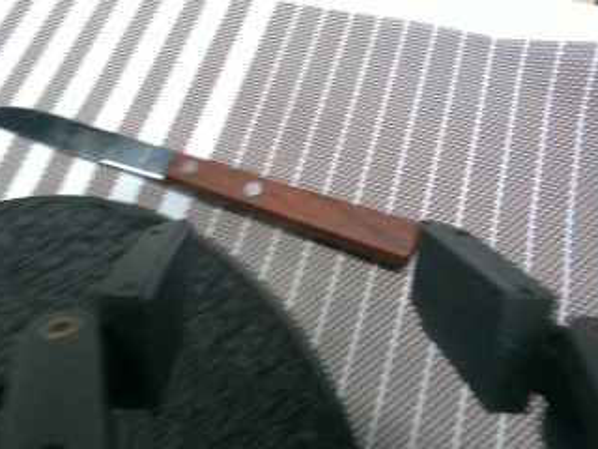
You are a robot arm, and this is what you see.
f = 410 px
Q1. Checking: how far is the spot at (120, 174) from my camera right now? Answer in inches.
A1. approximately 6.3 inches

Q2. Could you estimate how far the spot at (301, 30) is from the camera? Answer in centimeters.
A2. approximately 18.8 centimeters

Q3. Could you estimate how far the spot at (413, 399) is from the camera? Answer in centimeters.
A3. approximately 13.5 centimeters

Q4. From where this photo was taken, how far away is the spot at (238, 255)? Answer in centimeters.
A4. approximately 15.0 centimeters

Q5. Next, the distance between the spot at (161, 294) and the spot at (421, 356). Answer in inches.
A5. approximately 3.9 inches

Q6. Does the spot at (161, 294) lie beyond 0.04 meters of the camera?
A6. yes

